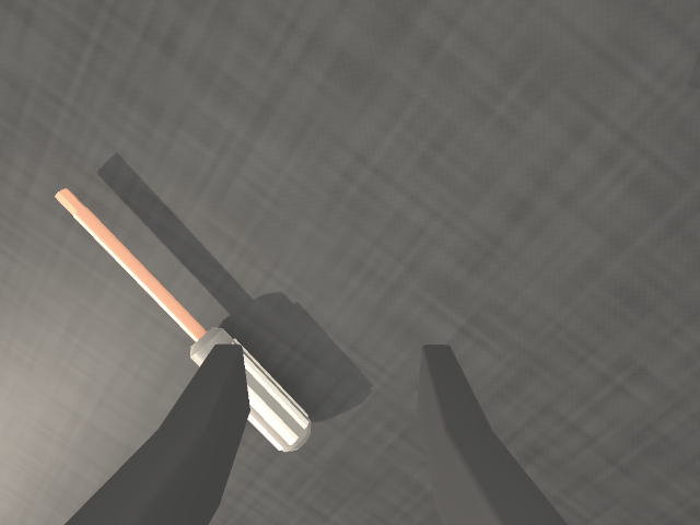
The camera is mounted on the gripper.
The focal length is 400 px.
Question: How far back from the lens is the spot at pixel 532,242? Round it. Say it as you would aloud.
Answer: six inches

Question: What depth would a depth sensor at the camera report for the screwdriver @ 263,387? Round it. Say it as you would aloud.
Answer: seven inches

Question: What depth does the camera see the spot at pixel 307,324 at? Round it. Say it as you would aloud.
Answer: seven inches

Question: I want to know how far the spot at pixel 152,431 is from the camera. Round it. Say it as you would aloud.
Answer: eight inches

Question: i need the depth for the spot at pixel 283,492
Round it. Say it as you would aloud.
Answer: eight inches

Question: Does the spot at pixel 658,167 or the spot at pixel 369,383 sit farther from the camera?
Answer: the spot at pixel 369,383

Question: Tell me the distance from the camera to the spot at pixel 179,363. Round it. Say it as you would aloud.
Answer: seven inches

